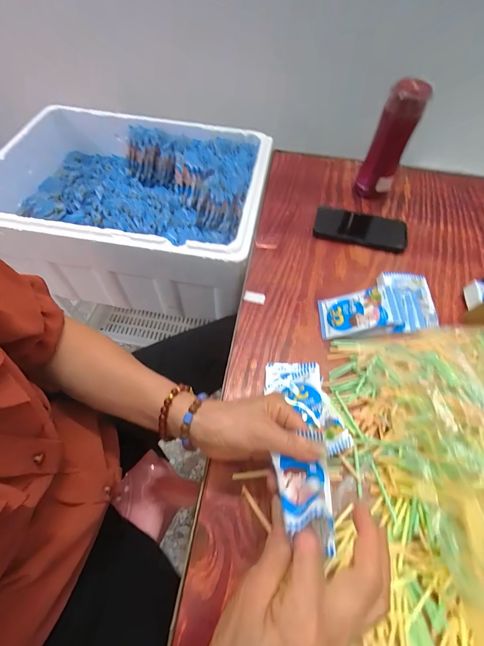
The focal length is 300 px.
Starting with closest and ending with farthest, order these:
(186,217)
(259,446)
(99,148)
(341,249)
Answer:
1. (259,446)
2. (341,249)
3. (186,217)
4. (99,148)

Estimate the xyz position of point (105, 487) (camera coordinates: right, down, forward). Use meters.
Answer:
(-0.156, 0.188, 0.342)

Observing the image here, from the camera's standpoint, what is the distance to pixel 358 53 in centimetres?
39.1

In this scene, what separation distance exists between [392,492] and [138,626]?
1.149 ft

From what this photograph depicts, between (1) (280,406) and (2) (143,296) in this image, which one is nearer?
(1) (280,406)

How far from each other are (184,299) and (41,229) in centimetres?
28.0

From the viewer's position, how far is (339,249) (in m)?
0.554

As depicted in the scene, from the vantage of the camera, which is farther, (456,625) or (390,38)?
(390,38)

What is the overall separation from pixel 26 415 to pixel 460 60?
846 millimetres

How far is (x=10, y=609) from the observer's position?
0.274 metres

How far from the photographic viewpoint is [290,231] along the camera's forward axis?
0.570 m

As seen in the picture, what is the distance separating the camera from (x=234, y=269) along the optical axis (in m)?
0.527

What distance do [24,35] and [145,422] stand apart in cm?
106.1

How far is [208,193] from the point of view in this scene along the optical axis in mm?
672

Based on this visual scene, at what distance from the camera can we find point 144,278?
0.599 meters

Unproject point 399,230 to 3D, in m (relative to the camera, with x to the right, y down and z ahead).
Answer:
(0.290, -0.169, 0.548)

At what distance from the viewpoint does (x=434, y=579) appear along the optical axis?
286 millimetres

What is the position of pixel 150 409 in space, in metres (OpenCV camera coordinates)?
(-0.095, 0.089, 0.309)

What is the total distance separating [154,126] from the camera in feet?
2.453

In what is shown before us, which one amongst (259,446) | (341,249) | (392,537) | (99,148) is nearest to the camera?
(259,446)

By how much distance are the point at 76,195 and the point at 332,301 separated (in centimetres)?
67.1

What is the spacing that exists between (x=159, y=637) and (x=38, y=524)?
218 millimetres
